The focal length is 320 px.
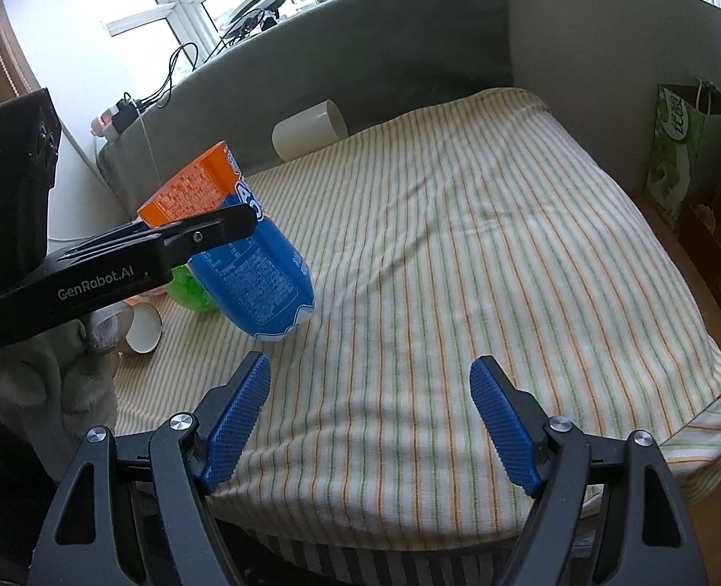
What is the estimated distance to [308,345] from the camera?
0.22 m

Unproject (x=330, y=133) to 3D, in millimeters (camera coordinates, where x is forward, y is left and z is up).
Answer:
(397, 42, 216)

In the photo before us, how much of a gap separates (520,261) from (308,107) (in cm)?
39.1

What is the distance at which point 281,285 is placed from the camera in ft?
0.62

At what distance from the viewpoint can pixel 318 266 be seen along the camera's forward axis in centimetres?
26.7

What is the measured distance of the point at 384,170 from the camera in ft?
1.05

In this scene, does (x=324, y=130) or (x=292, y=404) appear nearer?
(x=292, y=404)

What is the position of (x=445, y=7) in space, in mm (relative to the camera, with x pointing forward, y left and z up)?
(280, -109, 369)

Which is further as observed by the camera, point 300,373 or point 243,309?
point 300,373

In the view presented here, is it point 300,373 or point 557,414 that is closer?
point 557,414

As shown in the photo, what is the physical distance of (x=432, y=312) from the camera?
198 mm

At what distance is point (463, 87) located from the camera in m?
0.38

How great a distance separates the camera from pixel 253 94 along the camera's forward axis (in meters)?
0.40

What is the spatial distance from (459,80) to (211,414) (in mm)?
480

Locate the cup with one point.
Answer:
(308,131)

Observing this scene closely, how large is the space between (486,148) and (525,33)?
0.24 metres

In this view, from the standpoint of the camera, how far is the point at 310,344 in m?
0.22

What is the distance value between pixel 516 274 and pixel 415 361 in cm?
8.5

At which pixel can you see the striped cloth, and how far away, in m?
(470, 259), 0.211 m
